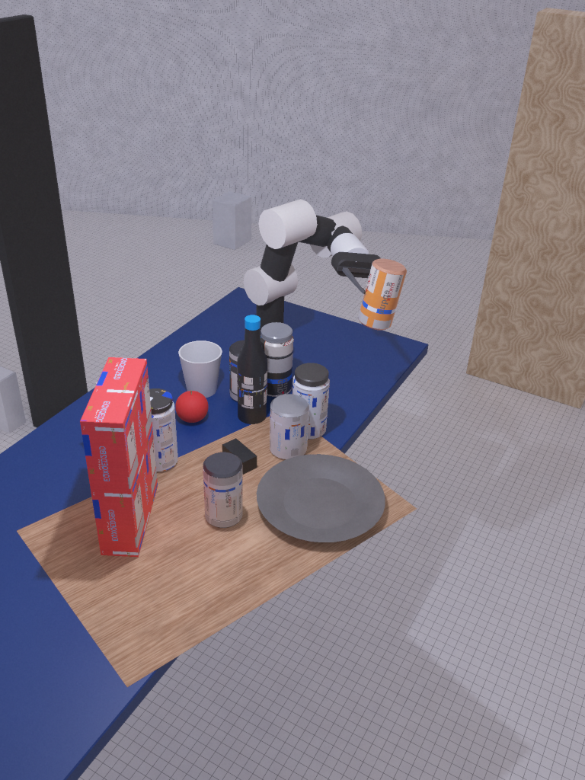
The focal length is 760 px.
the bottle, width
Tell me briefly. Somewhere near 0.06 meters.
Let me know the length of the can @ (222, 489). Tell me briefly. around 0.13 meters
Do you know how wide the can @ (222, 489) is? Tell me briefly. That'd be about 0.06 meters.
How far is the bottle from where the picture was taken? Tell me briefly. It's about 1.49 meters away.
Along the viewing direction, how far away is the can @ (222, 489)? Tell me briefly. The camera is 1.26 meters from the can @ (222, 489).
